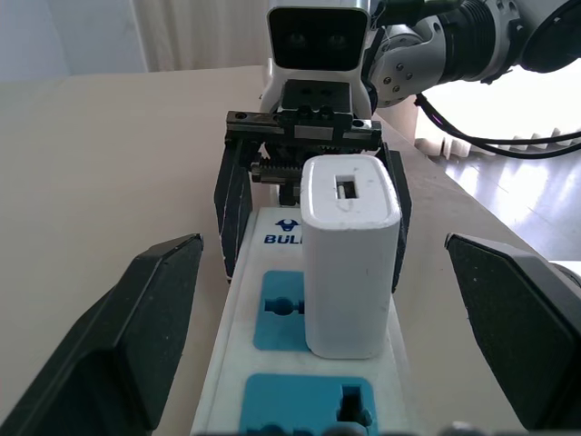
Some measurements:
1. Give the depth of pixel (229, 173) relative to the camera.
7 inches
2. Need the closer of pixel (559, 325) and pixel (260, 396) to the camera.
pixel (559, 325)
3. For this photo, is pixel (150, 302) or pixel (254, 411) closer to the camera?
pixel (150, 302)
4. Where along the depth axis is pixel (142, 274), counting from the camera?
3 inches
5. What distance is pixel (530, 210) from the camera at?
58 inches
6. Let me check the distance from pixel (260, 396) to pixel (530, 210).
67 inches
